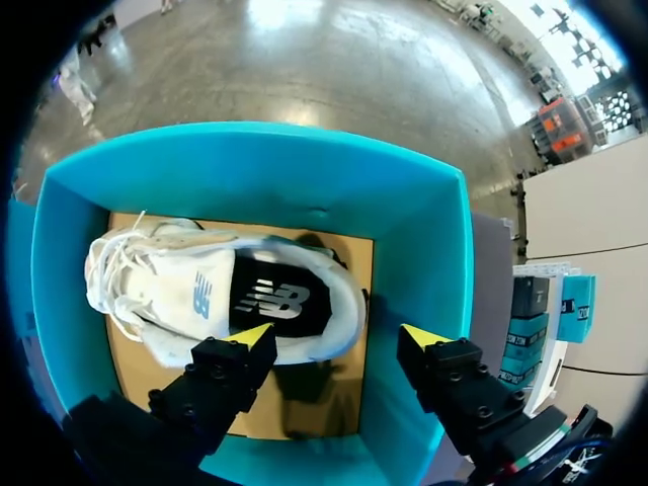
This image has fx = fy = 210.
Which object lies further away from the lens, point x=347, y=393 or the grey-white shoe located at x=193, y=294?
point x=347, y=393
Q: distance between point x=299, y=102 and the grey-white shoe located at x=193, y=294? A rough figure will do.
137 cm
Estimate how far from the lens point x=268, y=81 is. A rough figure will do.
106 cm
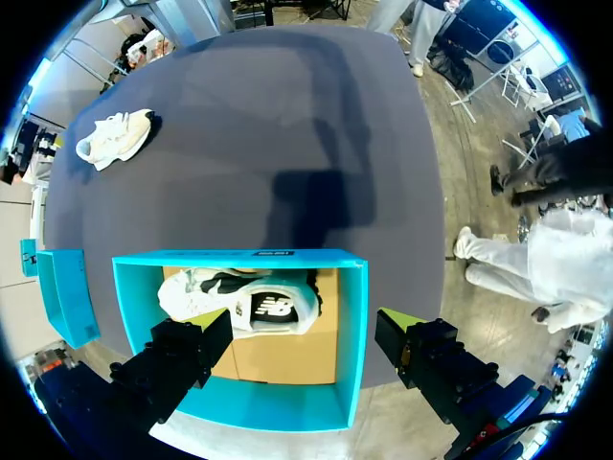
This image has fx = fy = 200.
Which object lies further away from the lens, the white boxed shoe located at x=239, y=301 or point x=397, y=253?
point x=397, y=253
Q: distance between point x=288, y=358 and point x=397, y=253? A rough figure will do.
29 cm
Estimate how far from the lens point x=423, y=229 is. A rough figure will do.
36 cm
